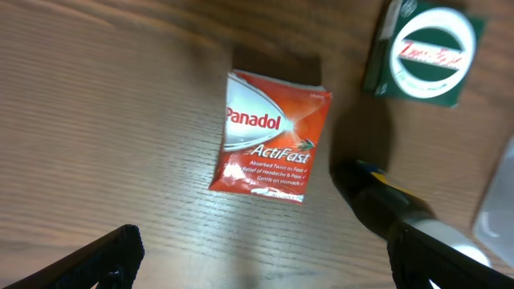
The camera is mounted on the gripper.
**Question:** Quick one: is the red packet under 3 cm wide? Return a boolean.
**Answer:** false

